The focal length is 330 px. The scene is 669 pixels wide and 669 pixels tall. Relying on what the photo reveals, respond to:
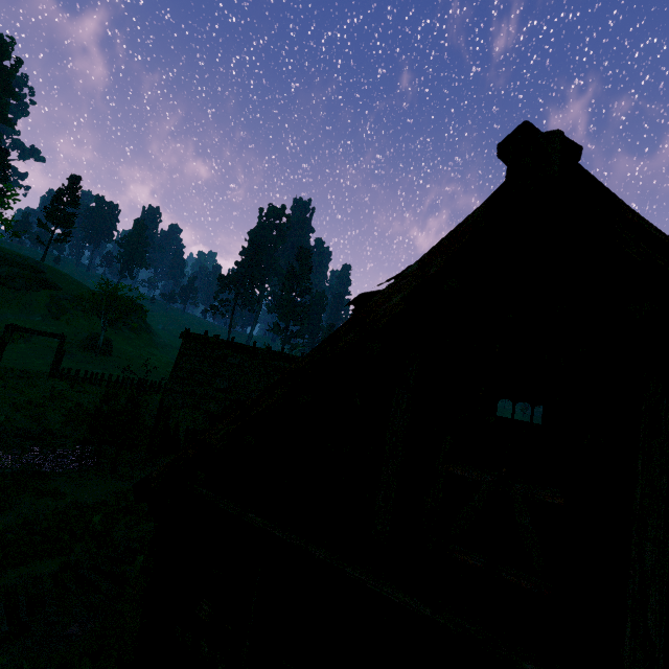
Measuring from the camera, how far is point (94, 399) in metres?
27.8

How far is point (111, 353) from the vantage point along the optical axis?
154ft

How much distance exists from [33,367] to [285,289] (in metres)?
50.8

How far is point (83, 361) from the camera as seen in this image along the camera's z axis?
4044 cm

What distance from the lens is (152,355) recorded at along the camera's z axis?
55.3 m

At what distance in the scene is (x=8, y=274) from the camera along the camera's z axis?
4772 centimetres

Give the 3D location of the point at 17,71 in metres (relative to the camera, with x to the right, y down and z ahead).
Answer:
(-61.47, -50.94, 64.81)

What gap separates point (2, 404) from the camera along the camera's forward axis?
22.2 metres

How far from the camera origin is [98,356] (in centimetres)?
4369

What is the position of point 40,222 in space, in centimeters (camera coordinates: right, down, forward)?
(-4847, -1851, 5509)

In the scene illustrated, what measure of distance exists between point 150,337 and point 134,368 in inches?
765

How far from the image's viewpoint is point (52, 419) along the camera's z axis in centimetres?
2283

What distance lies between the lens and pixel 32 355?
3672 cm

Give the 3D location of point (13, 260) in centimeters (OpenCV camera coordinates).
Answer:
(-4754, -1090, 4947)
